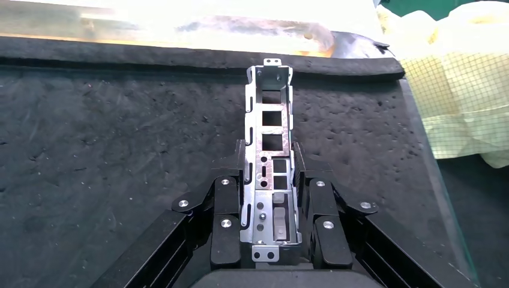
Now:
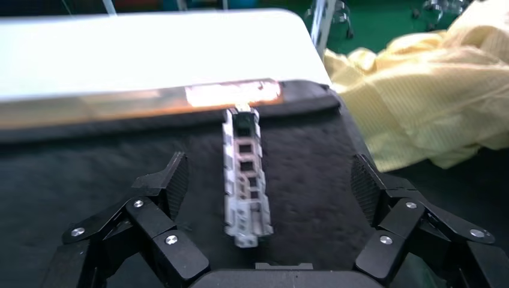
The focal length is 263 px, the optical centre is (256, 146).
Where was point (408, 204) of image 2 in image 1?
on the gripper
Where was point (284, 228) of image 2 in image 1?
hidden
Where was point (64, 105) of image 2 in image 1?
[56, 17]
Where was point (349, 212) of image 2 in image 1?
[399, 210]
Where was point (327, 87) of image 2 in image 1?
[386, 48]
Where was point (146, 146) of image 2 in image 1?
[157, 86]
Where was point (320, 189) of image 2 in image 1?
[368, 176]
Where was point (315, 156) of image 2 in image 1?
[365, 133]
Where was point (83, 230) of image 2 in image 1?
on the gripper
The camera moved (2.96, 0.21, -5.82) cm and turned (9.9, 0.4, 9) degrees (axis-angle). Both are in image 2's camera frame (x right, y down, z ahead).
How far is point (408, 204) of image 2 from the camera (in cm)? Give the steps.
In image 1: it moves with the camera, so can't triangulate
Estimated depth ≈ 10.1 cm
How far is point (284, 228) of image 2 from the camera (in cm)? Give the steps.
In image 1: hidden, so can't triangulate
Estimated depth ≈ 23.6 cm
